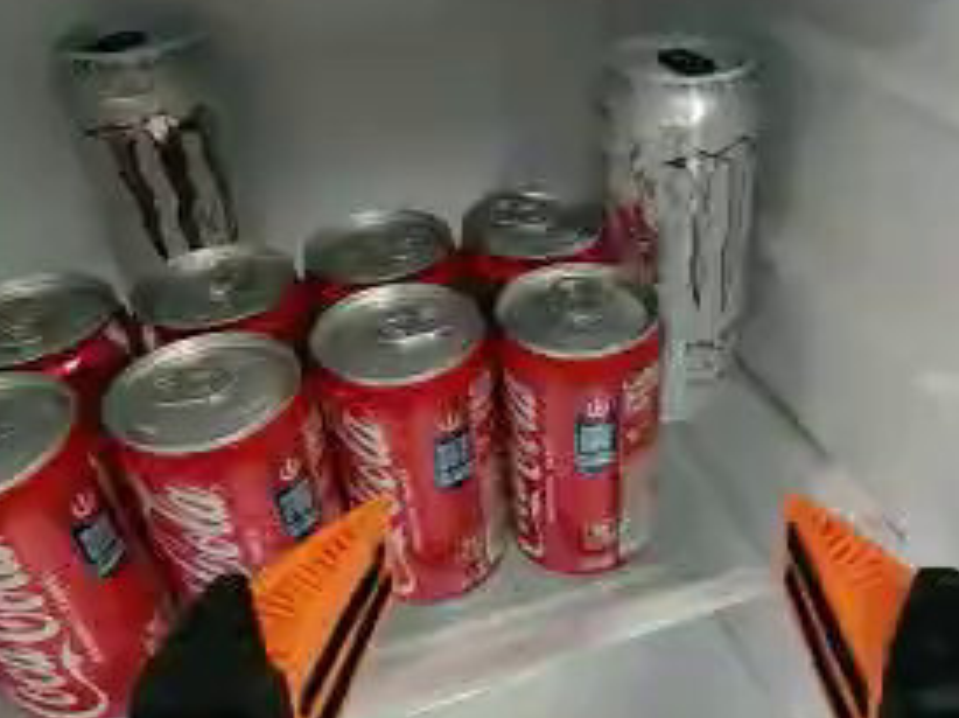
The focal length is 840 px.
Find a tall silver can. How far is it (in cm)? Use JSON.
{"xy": [680, 113], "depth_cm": 30.0}
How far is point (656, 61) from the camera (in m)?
0.312
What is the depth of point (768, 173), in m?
0.350
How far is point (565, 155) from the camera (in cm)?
49.8
